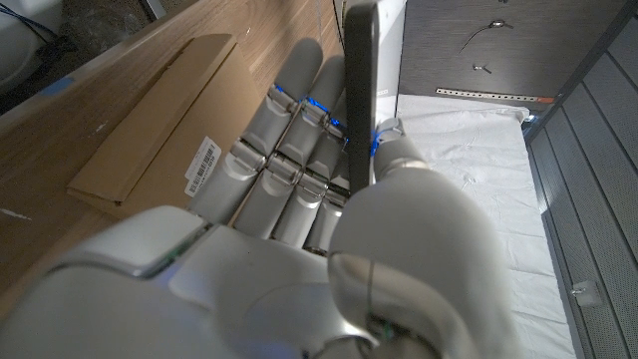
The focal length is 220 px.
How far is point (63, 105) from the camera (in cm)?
19.1
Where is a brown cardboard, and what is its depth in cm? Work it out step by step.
Location: (200, 103)
Opposite edges: (111, 213), (240, 56)
Size in pixels = √((240 - 111)² + (213 - 56)²) = 203 px
Real size ≈ 21.7 cm
Depth = focal length · real size / size in pixels = 220 · 21.7 / 203 = 23.5 cm
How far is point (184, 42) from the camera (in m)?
0.29
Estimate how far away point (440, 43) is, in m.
1.97
